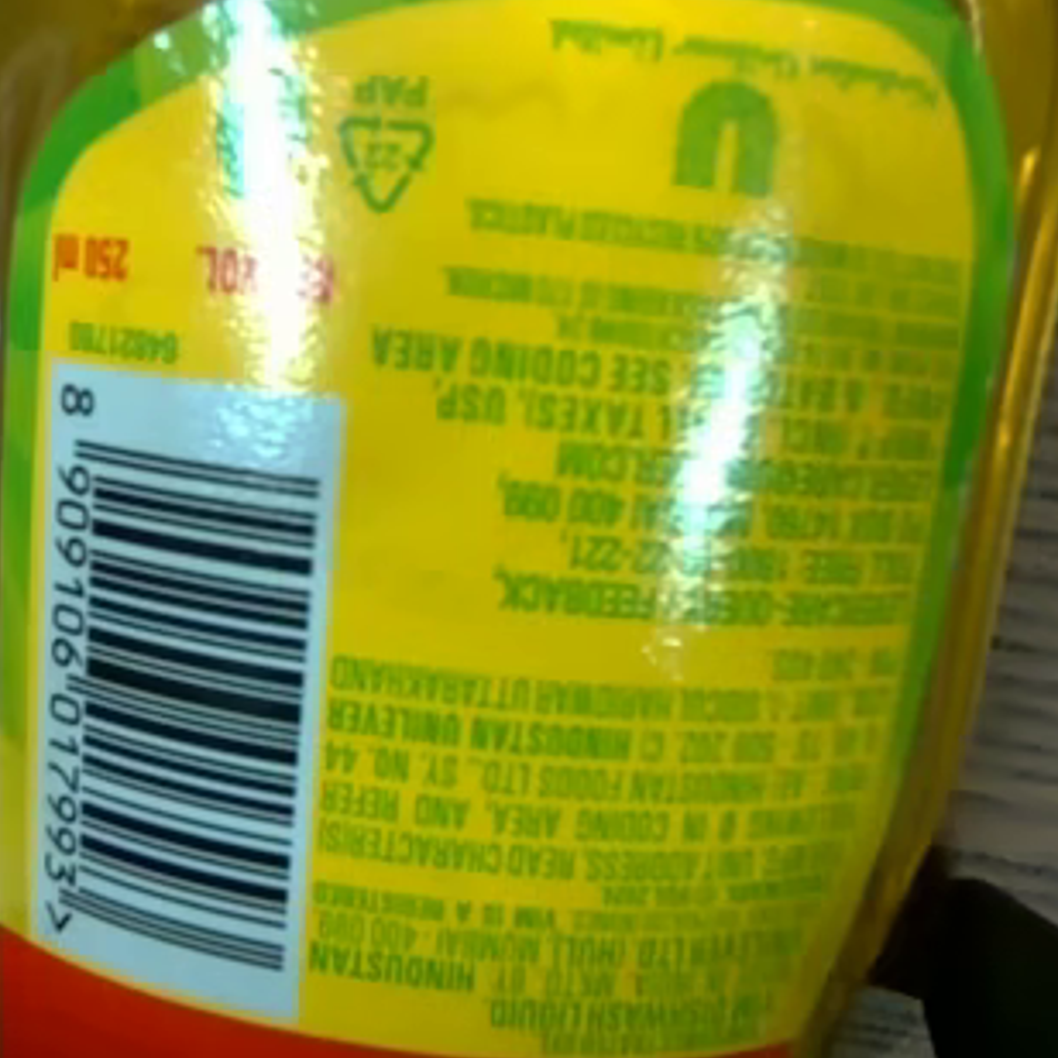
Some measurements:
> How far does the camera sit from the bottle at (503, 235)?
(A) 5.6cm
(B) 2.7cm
(A) 5.6cm
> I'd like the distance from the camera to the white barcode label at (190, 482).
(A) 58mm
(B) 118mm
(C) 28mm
(A) 58mm
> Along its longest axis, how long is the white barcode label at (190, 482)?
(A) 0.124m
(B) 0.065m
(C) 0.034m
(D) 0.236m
(C) 0.034m
